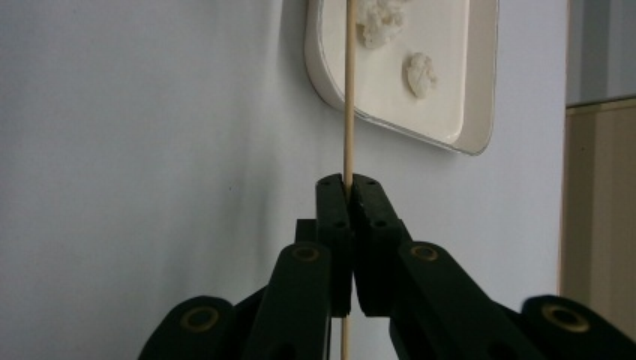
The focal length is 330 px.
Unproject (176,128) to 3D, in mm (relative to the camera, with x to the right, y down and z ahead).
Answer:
(-46, -17, 105)

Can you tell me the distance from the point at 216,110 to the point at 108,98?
32mm

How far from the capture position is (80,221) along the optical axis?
8.9 cm

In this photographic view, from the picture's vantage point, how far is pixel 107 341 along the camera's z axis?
0.09 metres

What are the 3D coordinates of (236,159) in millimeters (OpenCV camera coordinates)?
(-29, -7, 119)

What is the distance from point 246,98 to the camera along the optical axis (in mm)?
122

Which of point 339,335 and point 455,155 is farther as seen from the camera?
point 455,155

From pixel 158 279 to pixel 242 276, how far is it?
29 mm

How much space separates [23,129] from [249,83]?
2.67 inches

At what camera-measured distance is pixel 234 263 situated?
11.8 cm

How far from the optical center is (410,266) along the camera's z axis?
0.06 metres

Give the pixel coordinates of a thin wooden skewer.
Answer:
(347, 96)

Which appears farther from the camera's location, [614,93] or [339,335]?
[614,93]

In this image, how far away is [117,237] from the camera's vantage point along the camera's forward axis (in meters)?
0.09

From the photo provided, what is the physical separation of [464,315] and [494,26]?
9.05 inches

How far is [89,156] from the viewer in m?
0.09

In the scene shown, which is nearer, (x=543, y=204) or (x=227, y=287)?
(x=227, y=287)

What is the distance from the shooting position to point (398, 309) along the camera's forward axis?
70 millimetres
